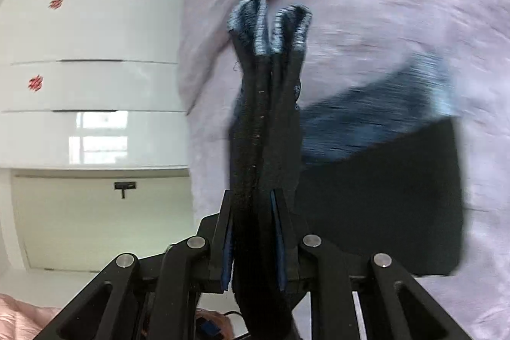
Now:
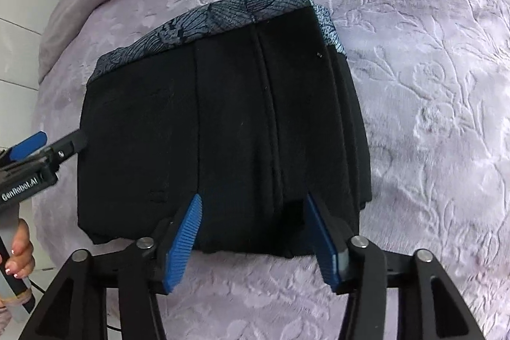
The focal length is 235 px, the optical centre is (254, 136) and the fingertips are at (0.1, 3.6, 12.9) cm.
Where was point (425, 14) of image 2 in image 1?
out of view
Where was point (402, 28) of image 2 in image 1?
out of view
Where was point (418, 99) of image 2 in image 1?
out of view
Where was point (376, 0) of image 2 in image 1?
[482, 26]
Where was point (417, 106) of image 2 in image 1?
out of view
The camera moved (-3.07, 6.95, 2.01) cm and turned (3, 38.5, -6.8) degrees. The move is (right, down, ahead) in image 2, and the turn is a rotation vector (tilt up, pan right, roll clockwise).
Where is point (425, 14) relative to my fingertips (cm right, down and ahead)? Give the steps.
Same point in image 1: out of view, so can't triangulate
Estimated depth ≈ 15.7 cm
Right of the camera ≈ 16.4 cm
Down from the camera ≈ -11.7 cm
Offset = (right, down, depth) − fingertips = (16.4, -11.7, 15.7) − (0.1, 3.6, 12.9) = (16.3, -15.3, 2.8) cm
If I closed now, would that point be between the fingertips? no
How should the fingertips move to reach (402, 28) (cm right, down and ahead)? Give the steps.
Same point in image 1: out of view, so can't triangulate
Estimated depth ≈ 16.7 cm
Right of the camera ≈ 13.6 cm
Down from the camera ≈ -9.9 cm
Offset = (right, down, depth) − fingertips = (13.6, -9.9, 16.7) − (0.1, 3.6, 12.9) = (13.5, -13.5, 3.8) cm
If I closed now, would that point be between the fingertips? no
